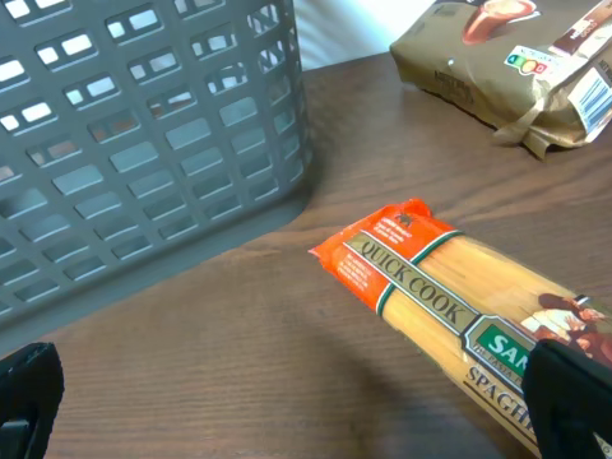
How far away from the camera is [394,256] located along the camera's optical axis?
260 millimetres

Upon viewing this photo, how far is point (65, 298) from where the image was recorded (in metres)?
0.310

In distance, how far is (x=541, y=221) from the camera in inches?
11.60

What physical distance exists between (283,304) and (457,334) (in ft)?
0.401

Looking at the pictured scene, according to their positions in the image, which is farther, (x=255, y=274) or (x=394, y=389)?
(x=255, y=274)

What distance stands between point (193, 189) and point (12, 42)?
13.2 cm

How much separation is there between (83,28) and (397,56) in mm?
351

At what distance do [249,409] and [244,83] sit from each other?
0.647ft

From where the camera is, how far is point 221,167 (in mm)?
288

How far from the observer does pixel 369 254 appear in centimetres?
26.9

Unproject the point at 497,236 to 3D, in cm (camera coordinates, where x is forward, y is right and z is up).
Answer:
(29.4, 13.6, -0.5)

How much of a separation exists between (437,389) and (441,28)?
0.341m

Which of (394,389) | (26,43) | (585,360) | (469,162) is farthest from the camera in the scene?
(469,162)

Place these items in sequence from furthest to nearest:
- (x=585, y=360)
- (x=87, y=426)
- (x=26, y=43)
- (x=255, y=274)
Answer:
(x=255, y=274) → (x=87, y=426) → (x=26, y=43) → (x=585, y=360)

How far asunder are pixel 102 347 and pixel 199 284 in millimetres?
83

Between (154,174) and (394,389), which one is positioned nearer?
(394,389)

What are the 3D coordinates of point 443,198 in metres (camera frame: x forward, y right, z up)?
(0.334, 0.110, 0.025)

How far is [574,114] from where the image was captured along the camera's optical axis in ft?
1.016

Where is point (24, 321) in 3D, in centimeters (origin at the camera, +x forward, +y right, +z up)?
(30.6, -21.2, -7.0)

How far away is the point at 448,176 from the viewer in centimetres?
35.1

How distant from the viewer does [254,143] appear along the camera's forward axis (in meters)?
0.291

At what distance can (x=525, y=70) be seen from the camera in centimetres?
31.7

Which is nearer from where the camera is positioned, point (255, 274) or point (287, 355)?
point (287, 355)
